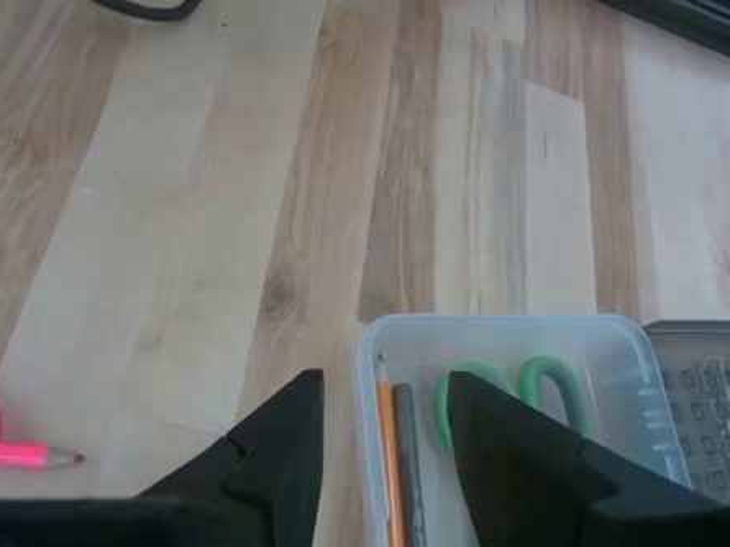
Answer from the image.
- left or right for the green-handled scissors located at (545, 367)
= right
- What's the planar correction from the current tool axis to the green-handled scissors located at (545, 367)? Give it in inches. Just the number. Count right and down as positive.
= 3.3, 2.3
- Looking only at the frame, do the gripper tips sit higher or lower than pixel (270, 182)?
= lower
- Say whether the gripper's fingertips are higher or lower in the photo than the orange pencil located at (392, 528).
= higher
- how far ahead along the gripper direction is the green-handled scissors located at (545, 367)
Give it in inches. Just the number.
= 4.7
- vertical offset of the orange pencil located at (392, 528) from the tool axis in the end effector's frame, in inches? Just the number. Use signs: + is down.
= 3.9
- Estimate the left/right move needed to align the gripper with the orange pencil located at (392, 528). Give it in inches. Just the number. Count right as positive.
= 0.4
